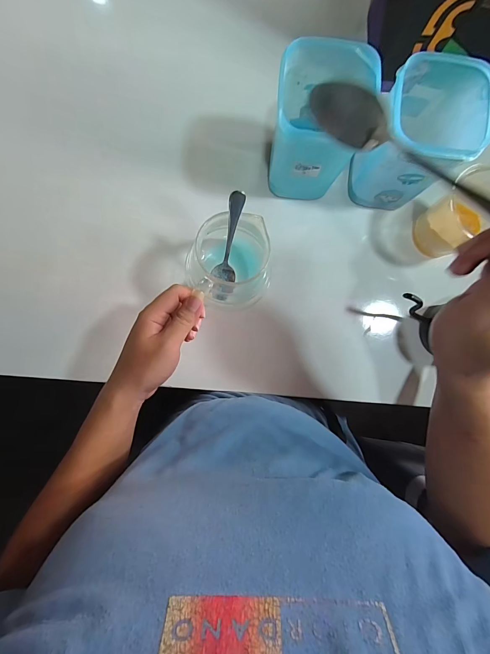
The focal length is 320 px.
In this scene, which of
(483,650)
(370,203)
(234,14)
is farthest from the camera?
(234,14)

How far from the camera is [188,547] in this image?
184mm

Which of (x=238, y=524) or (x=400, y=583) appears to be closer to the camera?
(x=400, y=583)

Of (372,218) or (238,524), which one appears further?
(372,218)

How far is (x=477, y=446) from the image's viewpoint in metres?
0.259

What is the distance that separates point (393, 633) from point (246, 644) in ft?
0.227

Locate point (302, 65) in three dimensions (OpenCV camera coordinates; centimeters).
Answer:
(5.9, -26.8, 33.2)

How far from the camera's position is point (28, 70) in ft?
1.485

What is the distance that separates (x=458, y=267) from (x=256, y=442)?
214 mm

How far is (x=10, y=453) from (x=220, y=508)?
3.852ft

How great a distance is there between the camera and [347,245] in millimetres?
455

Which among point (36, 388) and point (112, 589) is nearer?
point (112, 589)

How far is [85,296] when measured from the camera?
44.0 centimetres

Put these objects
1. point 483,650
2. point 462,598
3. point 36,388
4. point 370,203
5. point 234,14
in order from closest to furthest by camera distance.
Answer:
point 483,650, point 462,598, point 370,203, point 234,14, point 36,388

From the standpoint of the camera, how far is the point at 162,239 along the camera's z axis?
44.7cm

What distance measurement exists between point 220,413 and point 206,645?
20.6cm

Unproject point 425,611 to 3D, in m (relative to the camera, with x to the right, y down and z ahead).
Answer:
(0.090, 0.142, 0.161)

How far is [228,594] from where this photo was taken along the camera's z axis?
16.0 cm

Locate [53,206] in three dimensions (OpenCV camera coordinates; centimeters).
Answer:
(-26.4, -16.5, 44.4)

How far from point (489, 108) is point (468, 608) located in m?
0.407

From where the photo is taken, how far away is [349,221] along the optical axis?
45.7 cm

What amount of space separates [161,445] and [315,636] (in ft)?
0.662

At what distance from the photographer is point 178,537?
190 mm
